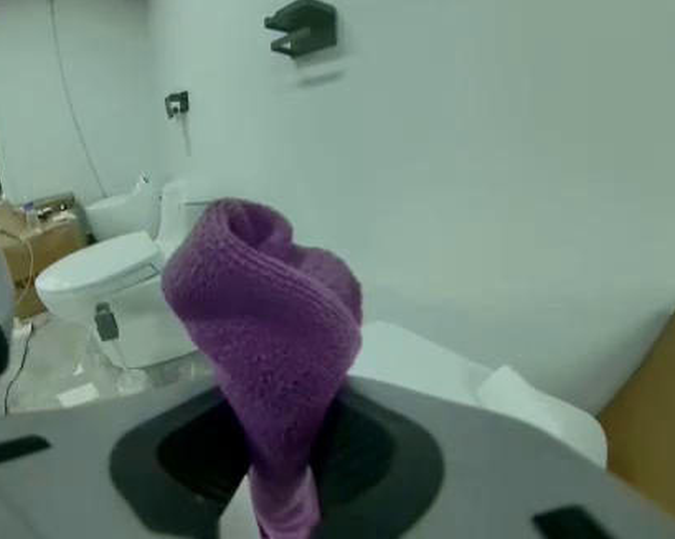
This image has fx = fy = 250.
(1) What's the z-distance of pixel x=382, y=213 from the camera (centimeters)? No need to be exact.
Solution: 56 cm
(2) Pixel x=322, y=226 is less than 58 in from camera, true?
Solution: yep
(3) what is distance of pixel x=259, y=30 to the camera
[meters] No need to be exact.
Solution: 0.56 m
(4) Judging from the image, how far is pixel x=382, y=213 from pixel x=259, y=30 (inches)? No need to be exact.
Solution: 28 in
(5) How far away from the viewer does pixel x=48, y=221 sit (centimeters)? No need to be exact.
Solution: 85 cm
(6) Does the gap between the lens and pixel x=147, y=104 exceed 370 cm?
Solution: nope
